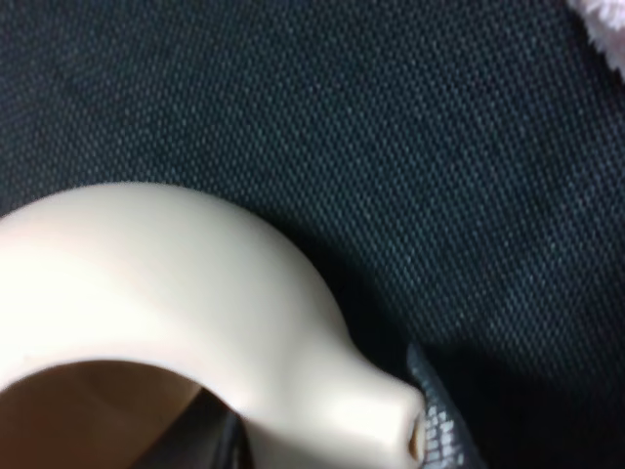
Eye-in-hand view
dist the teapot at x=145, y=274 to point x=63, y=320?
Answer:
Approximately 1.3 centimeters.
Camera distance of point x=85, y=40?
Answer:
Approximately 14.0 centimeters.
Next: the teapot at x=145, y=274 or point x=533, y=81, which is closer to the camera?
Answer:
The teapot at x=145, y=274.
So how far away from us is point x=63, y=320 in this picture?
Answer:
Approximately 8.9 centimeters.
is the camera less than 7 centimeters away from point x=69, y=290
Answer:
No.
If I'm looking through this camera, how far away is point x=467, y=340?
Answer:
Approximately 14.7 centimeters.
